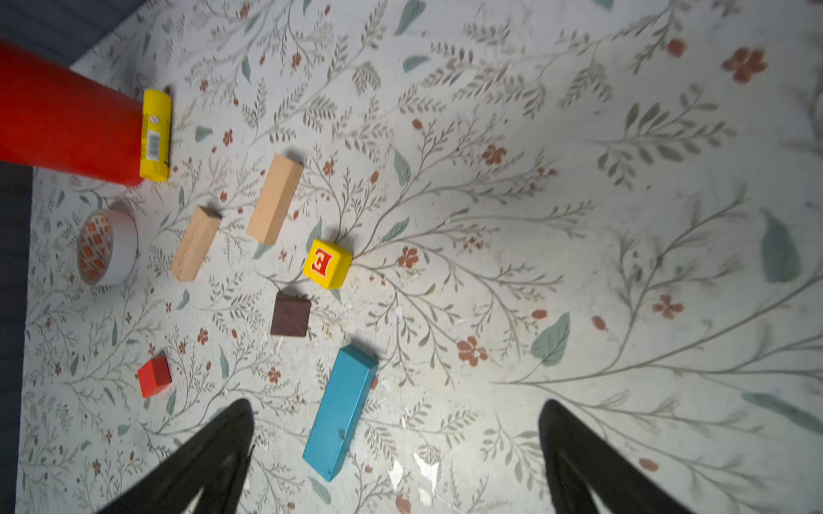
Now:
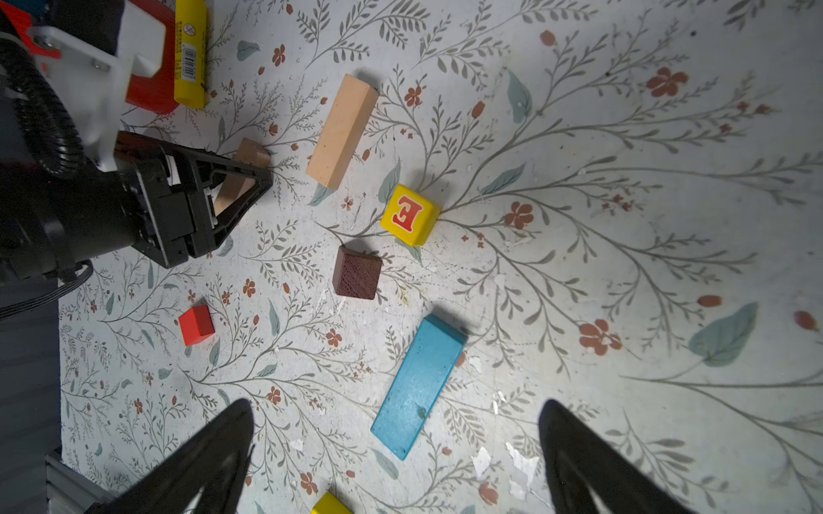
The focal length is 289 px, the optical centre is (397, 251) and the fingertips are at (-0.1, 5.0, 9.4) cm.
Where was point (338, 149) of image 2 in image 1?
[271, 211]
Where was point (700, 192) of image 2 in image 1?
[523, 232]
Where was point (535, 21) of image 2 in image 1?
[408, 112]
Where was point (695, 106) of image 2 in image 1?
[513, 171]
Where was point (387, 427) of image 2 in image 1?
[316, 453]
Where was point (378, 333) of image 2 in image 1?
[309, 367]
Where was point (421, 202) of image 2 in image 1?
[331, 252]
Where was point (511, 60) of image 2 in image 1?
[394, 140]
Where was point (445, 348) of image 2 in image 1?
[357, 374]
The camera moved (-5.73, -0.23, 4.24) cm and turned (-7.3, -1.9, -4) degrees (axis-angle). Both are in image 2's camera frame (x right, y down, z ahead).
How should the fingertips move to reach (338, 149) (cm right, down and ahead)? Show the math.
In image 1: (271, 211)
Lens distortion: small
Corrected for the turn = (271, 211) rotated by (7.3, 1.9, 4) degrees = (283, 165)
Disparity in x = 283 - 338 = -55 px
Pixels from centre = 283 - 397 = -114 px
Depth = (focal length × move right - pixels from centre × move ahead) / disparity = (289 × (-5.73) - (-114) × 4.24) / (-55) = (-1655.97 - (-483.36)) / (-55) = -1172.61 / (-55) = 21.3 cm
Right of the camera ≈ -4.3 cm
Down from the camera ≈ -7.0 cm
From the fingertips = (right, down, depth) - fingertips = (-4.3, -7.0, 21.3) - (-0.1, 5.0, 9.4) = (-4.2, -12.0, 11.9) cm
Between the fingers? no
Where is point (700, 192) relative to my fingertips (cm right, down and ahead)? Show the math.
In image 1: (523, 232)
Lens distortion: small
Corrected for the turn = (523, 232) rotated by (7.3, 1.9, 4) degrees = (539, 203)
Disparity in x = 539 - 700 = -161 px
Pixels from centre = 539 - 397 = 142 px
Depth = (focal length × move right - pixels from centre × move ahead) / disparity = (289 × (-5.73) - 142 × 4.24) / (-161) = (-1655.97 - 602.08) / (-161) = -2258.05 / (-161) = 14.0 cm
Right of the camera ≈ 14.8 cm
Down from the camera ≈ -2.7 cm
From the fingertips = (right, down, depth) - fingertips = (14.8, -2.7, 14.0) - (-0.1, 5.0, 9.4) = (14.9, -7.7, 4.6) cm
Between the fingers? no
